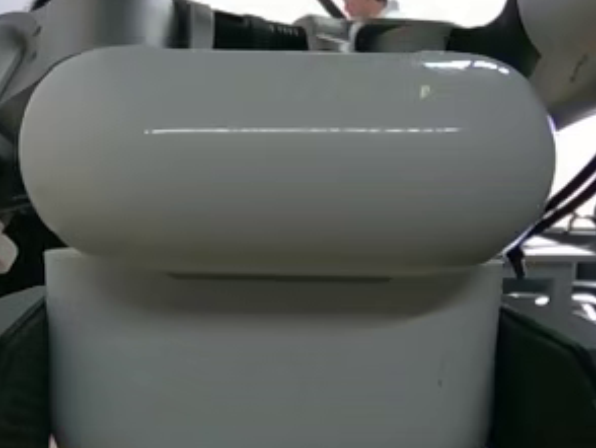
> Along the viewing direction, how far away is the point at (254, 224)?
(A) 0.08 m (B) 0.04 m
A
> For my depth test, please say which of the point at (592, 96) and the point at (303, 418) is the farther object.
(A) the point at (592, 96) (B) the point at (303, 418)
A
> How far is the point at (592, 96) to the point at (477, 197)?
(A) 0.31 m (B) 0.63 m
A
> Tell me the distance from the camera to the point at (402, 349).
(A) 0.01 m (B) 0.04 m (C) 0.08 m (D) 0.02 m
C
> the depth at the point at (477, 197)?
(A) 0.08 m (B) 0.01 m (C) 0.04 m (D) 0.02 m
A
